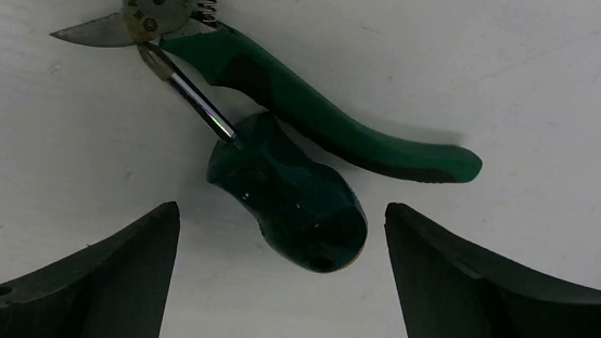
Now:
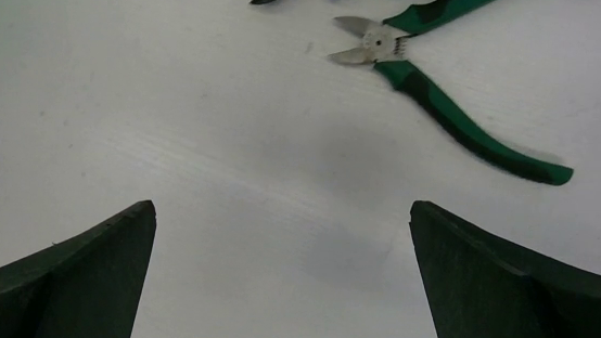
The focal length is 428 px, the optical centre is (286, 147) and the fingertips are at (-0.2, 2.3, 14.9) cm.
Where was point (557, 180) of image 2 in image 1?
[462, 177]
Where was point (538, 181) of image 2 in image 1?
[439, 182]
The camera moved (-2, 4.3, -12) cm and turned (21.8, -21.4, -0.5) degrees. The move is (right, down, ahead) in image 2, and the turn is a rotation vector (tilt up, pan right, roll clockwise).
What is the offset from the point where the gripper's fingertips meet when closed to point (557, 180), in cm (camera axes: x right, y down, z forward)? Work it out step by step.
Same point in image 1: (462, 177)
Lens distortion: small
Without the rotation = (462, 177) rotated by (-21.8, 21.4, 0.5) degrees = (741, 398)
Shift in y = 398 - 180 = 218 px
Pixels from centre = 398 - 147 = 251 px
Depth = (focal length * move down - pixels from centre * move ahead) / shift = (428 * 4.3 - 251 * (-12)) / 218 = (1840.4 - (-3012)) / 218 = 4852.4 / 218 = 22.3 cm
Right of the camera ≈ 14.3 cm
Down from the camera ≈ 1.8 cm
From the fingertips = (right, down, depth) - fingertips = (14.3, 1.8, 22.3) - (-0.2, 2.3, 14.9) = (14.5, -0.5, 7.4) cm
Between the fingers? no
